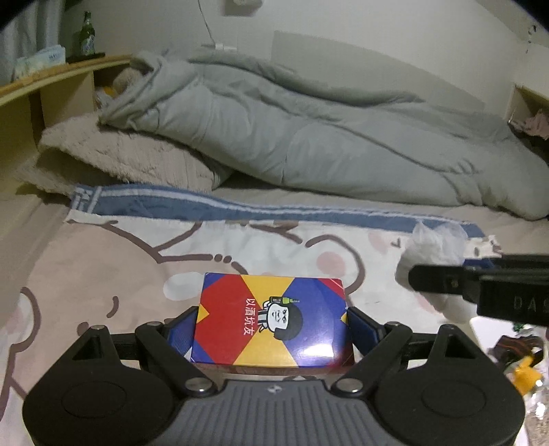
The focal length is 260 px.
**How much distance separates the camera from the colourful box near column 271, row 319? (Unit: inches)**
about 5.4 in

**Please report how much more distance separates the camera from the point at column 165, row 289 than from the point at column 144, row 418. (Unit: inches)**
about 11.2 in

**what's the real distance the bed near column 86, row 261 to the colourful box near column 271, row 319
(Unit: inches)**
about 13.3 in

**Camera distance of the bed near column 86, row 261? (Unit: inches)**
about 12.4 in

